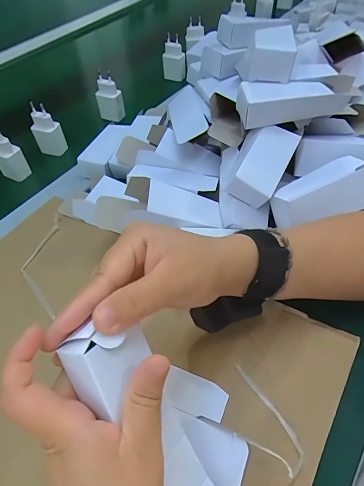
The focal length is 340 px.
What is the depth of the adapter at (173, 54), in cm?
66.6
